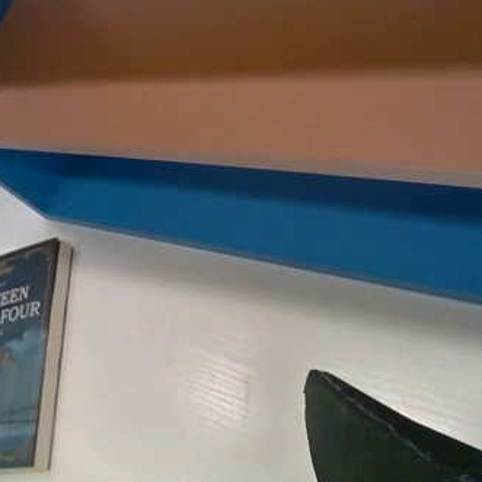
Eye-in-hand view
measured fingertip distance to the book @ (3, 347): 39.0 centimetres
